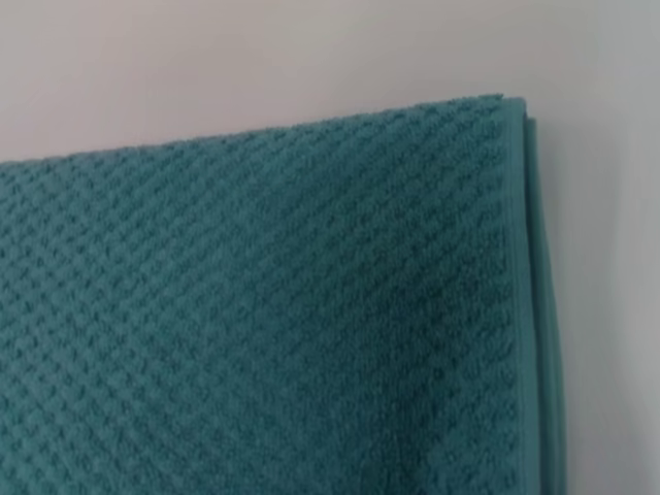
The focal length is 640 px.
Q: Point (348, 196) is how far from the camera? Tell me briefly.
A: The depth of point (348, 196) is 21.3 centimeters.
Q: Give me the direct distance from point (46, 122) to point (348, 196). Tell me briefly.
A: The distance of point (46, 122) from point (348, 196) is about 11.3 centimeters.
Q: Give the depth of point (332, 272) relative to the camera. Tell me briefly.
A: Looking through the camera, point (332, 272) is about 20.7 centimeters away.
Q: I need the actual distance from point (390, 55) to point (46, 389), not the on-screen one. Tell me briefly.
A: Point (390, 55) and point (46, 389) are 16.1 centimeters apart.
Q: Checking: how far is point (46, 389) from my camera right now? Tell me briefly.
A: In camera coordinates, point (46, 389) has a depth of 20.6 centimeters.
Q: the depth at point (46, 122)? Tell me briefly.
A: From the viewpoint of this photo, point (46, 122) is 23.3 centimeters away.
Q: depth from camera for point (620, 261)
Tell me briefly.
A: The range from the camera to point (620, 261) is 20.7 centimeters.
